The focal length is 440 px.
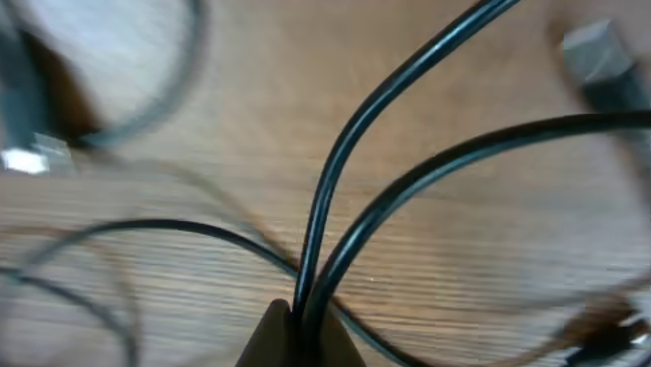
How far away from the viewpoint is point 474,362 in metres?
0.16

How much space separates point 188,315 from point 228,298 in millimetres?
20

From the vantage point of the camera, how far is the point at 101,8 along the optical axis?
0.13 metres

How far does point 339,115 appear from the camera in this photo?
0.444 feet

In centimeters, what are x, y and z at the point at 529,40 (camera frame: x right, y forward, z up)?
(5.6, 12.1, 4.0)

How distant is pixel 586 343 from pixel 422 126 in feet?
0.31

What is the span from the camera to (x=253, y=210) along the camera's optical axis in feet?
0.50

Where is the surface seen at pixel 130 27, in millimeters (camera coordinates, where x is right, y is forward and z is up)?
(-62, 133, 50)

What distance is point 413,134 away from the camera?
0.14 metres

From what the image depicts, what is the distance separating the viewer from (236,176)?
147 mm

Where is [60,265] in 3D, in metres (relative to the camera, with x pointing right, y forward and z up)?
(-0.108, 0.172, -0.034)

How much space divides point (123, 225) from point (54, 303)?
5.6 cm

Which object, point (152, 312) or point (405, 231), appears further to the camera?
point (152, 312)

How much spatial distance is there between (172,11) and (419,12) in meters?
0.07

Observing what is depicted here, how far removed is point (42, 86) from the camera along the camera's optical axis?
0.14 m

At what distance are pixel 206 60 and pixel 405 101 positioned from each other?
0.207 ft

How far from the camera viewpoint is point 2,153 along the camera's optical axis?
156 mm

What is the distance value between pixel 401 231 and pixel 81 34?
0.12 metres

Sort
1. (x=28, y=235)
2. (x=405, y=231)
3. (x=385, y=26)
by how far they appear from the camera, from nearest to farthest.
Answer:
1. (x=385, y=26)
2. (x=405, y=231)
3. (x=28, y=235)

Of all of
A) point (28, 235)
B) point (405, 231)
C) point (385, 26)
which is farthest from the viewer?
point (28, 235)

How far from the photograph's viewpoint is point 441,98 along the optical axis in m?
0.13

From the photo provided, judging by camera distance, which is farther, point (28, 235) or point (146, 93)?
point (28, 235)

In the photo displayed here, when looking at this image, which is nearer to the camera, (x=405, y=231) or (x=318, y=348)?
(x=318, y=348)
